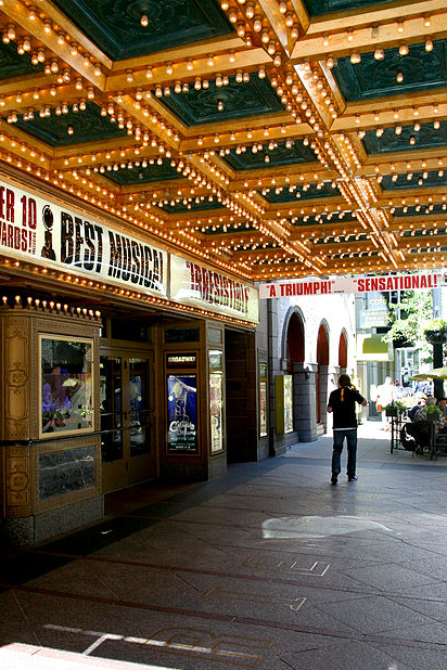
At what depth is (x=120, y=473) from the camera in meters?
10.2

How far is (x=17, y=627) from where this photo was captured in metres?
4.52

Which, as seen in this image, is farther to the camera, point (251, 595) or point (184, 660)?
point (251, 595)

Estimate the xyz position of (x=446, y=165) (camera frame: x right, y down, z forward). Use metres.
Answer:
(2.33, -1.78, 6.59)

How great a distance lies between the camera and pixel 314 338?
805 inches

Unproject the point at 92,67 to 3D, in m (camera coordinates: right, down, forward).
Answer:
(-0.95, -1.93, 4.53)

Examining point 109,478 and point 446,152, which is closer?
point 446,152

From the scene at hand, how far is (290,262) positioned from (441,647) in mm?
9421

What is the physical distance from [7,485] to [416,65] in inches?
227

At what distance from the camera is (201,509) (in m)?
8.78

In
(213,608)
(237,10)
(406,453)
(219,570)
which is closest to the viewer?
(237,10)

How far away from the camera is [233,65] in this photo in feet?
14.5

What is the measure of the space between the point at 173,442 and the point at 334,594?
6.51 meters

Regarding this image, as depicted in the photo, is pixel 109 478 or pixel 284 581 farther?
pixel 109 478

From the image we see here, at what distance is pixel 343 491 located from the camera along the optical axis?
33.0 feet

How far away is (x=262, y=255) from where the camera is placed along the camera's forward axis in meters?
12.0

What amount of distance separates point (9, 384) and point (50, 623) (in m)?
3.11

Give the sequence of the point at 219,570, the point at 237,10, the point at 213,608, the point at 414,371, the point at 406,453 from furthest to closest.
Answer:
the point at 414,371 → the point at 406,453 → the point at 219,570 → the point at 213,608 → the point at 237,10

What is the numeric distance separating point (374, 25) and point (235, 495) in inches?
291

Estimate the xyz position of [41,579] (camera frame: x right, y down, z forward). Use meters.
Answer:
(-1.67, 2.24, 5.59)

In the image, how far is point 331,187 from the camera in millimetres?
7843

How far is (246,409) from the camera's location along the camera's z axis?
45.5 feet

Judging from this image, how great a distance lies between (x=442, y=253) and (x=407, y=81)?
6.93 meters
